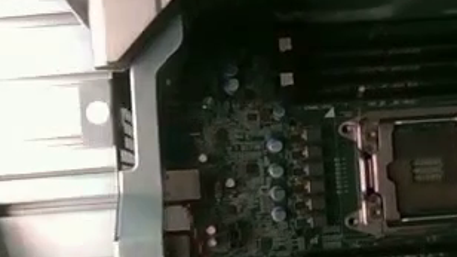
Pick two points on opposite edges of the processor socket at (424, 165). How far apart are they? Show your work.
Physical size ≈ 7.5 cm
Edges: (419, 107), (430, 230)
Size in pixels = sqrt((430 - 419)^2 + (230 - 107)^2) = 123 px
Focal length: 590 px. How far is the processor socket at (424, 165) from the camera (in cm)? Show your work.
Distance = focal length * physical size / size in pixels = 590 * 7.5 / 123 = 36.0 cm
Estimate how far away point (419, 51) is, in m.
0.35
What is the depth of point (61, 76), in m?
0.37
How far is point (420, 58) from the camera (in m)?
0.35
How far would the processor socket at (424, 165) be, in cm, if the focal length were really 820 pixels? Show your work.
Distance = focal length * physical size / size in pixels = 820 * 7.5 / 123 = 50.0 cm
